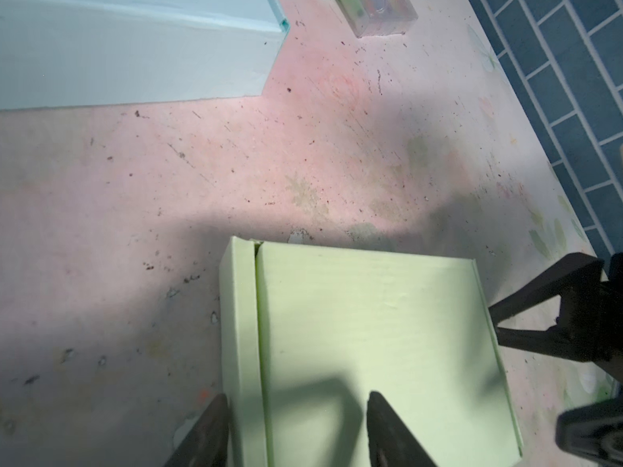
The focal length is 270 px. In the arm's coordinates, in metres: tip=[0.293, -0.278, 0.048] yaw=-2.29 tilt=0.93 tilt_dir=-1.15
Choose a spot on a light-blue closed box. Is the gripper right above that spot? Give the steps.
Light-blue closed box: at (91, 51)
Spot straight below the gripper: (294, 406)
Offset right in the image ≈ -0.084 m
Offset up in the image ≈ 0.120 m
Image right, in the arm's axes = (cos(yaw), sin(yaw)) = (cos(-2.29), sin(-2.29)) = (-0.659, -0.752)
Image up, in the arm's axes = (-sin(yaw), cos(yaw)) = (0.752, -0.659)
Move = offset right * image right + offset up * image up = -0.084 * (-0.659, -0.752) + 0.120 * (0.752, -0.659) = (0.146, -0.016) m
Target = tip + move = (0.293, -0.278) + (0.146, -0.016) = (0.439, -0.294) m
Distance to move = sqrt(0.146^2 + (-0.016)^2) = 0.147 m
Lined up (within 0.02 m)? 0.147 >= 0.02, so no
